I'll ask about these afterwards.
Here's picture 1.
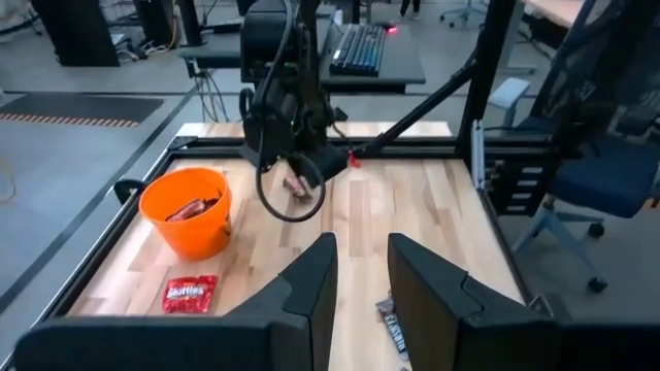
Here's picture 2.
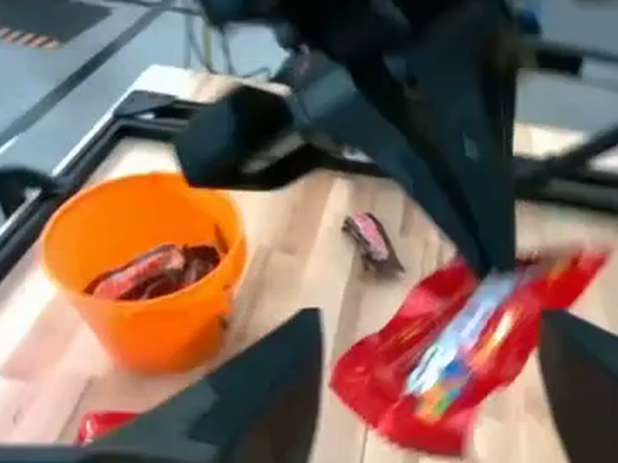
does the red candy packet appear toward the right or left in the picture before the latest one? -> left
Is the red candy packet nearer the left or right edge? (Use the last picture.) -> right
